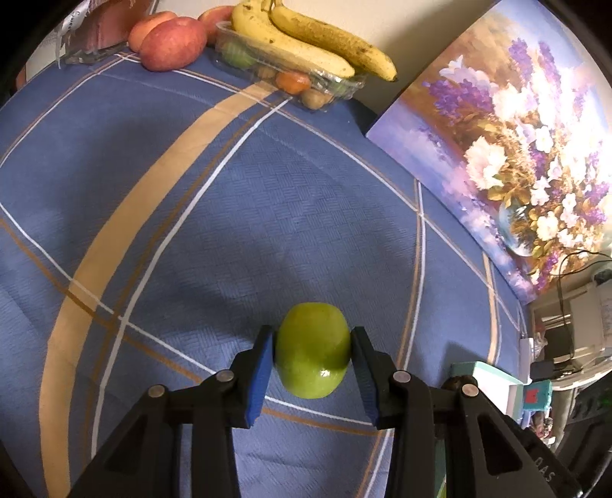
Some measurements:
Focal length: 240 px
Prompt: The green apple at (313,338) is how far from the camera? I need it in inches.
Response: 4.1

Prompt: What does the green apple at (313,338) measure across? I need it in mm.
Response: 36

